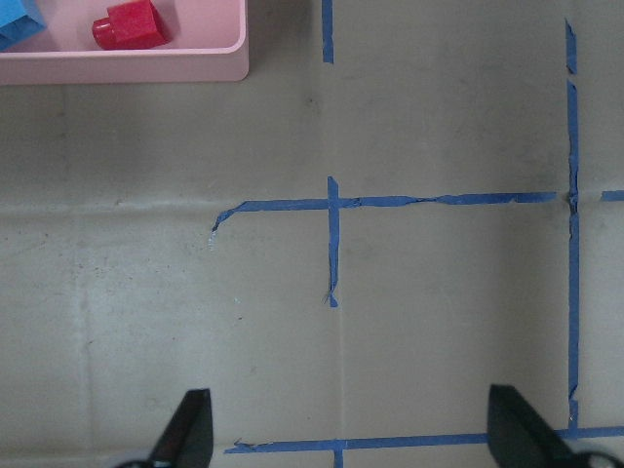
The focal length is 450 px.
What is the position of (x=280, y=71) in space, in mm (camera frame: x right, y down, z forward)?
(-32, -156, 435)

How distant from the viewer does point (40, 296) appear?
0.440 m

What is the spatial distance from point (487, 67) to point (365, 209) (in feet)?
0.595

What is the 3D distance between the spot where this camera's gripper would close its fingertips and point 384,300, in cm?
29.4

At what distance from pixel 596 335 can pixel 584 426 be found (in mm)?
95

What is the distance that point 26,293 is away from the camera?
1.441 feet

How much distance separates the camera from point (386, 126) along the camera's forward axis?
0.440 metres

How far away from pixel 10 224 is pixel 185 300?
184 millimetres

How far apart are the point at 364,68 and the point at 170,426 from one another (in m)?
0.389

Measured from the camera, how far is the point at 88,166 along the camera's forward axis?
1.426ft

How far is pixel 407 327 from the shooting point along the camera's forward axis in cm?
45.0

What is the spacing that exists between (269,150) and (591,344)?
376mm

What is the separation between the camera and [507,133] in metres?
0.443

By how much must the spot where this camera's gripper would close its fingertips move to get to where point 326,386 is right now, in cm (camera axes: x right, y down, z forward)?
(0.0, 9.4, 29.1)

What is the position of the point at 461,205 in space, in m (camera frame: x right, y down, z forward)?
(0.145, -0.028, 0.446)

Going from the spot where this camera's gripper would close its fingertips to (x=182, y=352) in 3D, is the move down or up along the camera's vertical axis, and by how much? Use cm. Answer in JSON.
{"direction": "down", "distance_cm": 5.9}

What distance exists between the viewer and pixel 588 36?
44.0cm

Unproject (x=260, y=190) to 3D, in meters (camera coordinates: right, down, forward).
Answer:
(-0.052, -0.042, 0.440)

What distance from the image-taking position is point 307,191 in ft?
1.448

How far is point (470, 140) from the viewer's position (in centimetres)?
44.3

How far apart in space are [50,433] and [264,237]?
289 mm

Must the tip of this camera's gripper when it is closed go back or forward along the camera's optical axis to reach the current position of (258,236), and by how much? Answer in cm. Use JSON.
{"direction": "forward", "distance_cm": 28.2}
